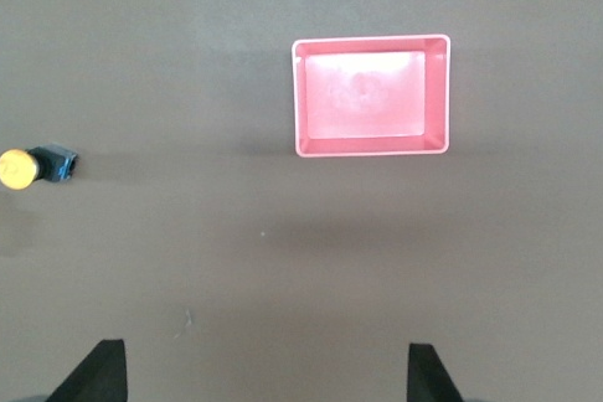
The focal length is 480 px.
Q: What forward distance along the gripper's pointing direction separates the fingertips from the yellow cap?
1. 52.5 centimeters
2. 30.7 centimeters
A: 2. 30.7 centimeters
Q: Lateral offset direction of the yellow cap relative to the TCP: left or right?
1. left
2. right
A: 1. left
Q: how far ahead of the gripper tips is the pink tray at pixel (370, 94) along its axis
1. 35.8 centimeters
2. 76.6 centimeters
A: 1. 35.8 centimeters
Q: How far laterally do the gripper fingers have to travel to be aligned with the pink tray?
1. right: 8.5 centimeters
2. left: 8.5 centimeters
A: 1. right: 8.5 centimeters
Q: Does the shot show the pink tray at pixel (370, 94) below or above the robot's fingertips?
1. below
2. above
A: 2. above
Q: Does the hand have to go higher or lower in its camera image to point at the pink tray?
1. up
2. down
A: 1. up
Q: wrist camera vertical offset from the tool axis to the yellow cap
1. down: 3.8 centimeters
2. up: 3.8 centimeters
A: 2. up: 3.8 centimeters
